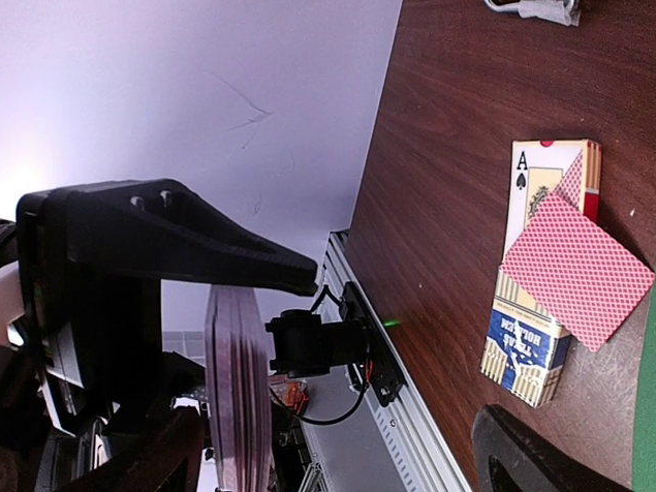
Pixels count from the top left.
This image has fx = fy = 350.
From this vantage point, how far off is the deck at 237,392?
A. 0.148 meters
B. 0.076 meters
C. 0.289 meters
D. 0.039 meters
B.
Looking at this photo, what's the depth of pixel 463,307?
A. 0.157 meters
B. 0.310 meters
B.
If you stretched a string from the deck at 237,392 straight to pixel 581,184, how long would it be?
A. 0.050 meters
B. 0.102 meters
C. 0.024 meters
D. 0.211 meters
D.
Which one is less deep in the scene, pixel 614,59 or pixel 531,388?
A. pixel 531,388
B. pixel 614,59
B.
Estimate the camera's range to pixel 581,184.
A. 0.068 meters
B. 0.272 meters
C. 0.171 meters
D. 0.108 meters
C.
How far is pixel 183,479 from me, looking through this camera?
A. 0.078 meters
B. 0.131 meters
A.
